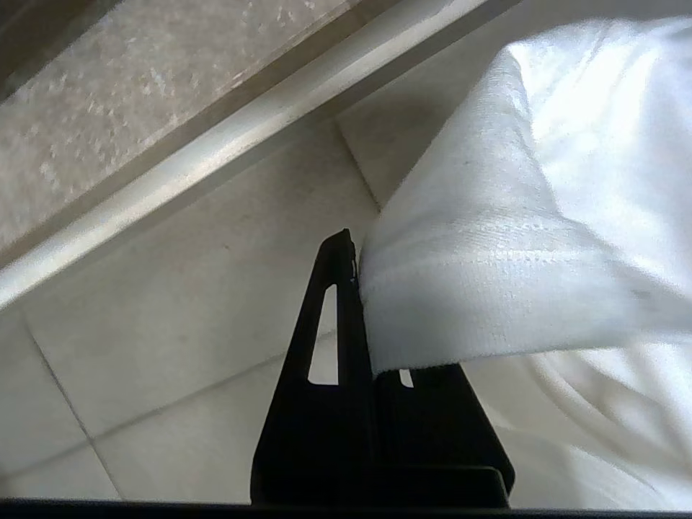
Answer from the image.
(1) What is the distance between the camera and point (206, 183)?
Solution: ~56.3 centimetres.
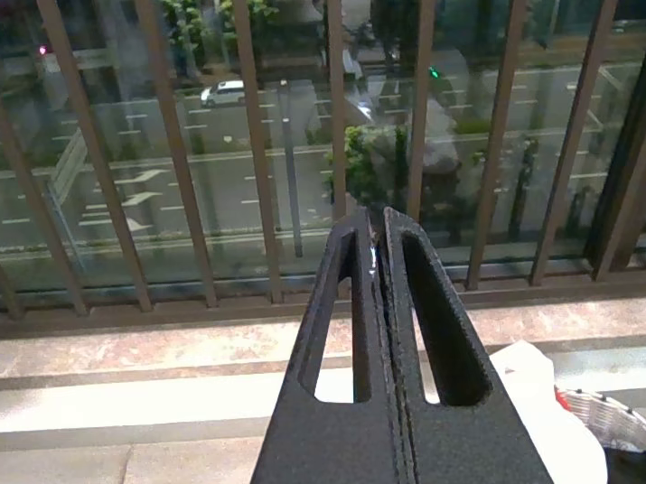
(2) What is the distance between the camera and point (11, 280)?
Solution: ~113.1 centimetres.
